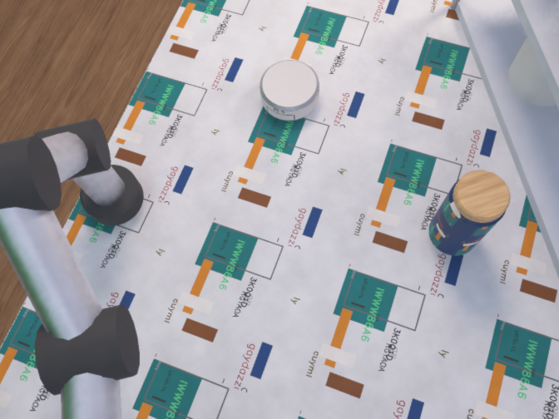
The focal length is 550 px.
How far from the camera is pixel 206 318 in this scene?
2.317 feet

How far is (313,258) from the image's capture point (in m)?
0.728

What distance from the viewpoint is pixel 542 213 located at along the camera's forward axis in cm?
71.7

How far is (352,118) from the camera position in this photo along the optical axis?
0.799m

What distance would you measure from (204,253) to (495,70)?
48.8 cm

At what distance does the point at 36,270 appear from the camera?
16.72 inches

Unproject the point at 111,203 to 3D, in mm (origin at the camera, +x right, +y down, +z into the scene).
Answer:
(-221, -8, 725)

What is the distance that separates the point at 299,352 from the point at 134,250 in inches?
10.13

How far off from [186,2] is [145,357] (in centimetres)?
55.5

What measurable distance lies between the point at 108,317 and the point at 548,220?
0.558 meters

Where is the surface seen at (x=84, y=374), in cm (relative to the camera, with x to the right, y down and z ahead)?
(-15.4, 13.0, 43.4)

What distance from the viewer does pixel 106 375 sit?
0.438m

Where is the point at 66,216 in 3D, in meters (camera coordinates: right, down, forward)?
(-0.577, 0.019, 1.492)

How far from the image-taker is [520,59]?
746mm

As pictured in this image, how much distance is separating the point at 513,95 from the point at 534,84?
0.139 feet

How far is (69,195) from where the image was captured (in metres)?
1.513

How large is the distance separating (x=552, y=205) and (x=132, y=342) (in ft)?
1.814

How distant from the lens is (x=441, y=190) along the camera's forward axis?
75.3 centimetres
